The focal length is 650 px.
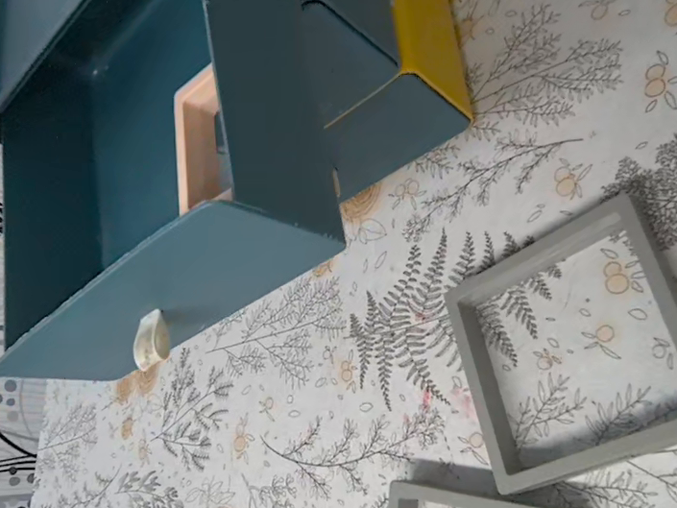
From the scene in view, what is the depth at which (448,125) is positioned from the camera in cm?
40.4

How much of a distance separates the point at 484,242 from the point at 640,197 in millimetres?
88

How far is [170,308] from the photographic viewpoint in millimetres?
275

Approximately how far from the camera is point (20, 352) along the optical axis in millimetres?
290

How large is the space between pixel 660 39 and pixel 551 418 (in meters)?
0.19

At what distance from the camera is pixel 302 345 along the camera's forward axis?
47.0 cm

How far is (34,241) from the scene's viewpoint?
354 millimetres

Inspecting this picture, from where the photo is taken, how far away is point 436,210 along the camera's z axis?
1.367 ft

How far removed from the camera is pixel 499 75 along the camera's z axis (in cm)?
40.9

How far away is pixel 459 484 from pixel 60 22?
30.1cm

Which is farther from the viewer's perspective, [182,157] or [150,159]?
[150,159]

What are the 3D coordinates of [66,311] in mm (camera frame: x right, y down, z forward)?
(-111, 23, 259)

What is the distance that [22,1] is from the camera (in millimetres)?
361

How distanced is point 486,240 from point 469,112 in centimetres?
7.4

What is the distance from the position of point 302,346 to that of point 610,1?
279 millimetres

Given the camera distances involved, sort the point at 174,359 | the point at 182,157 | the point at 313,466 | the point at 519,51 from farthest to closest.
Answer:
the point at 174,359 → the point at 313,466 → the point at 519,51 → the point at 182,157

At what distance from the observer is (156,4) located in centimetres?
38.5

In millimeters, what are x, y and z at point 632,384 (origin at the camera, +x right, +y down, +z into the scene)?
(142, 60, 313)

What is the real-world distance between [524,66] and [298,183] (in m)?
0.21

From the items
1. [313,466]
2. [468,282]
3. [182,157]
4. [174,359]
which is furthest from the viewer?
[174,359]

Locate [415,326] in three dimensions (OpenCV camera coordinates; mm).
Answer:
(48, 45, 406)

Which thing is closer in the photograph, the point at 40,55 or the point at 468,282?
the point at 40,55

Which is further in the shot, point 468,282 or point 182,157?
point 468,282
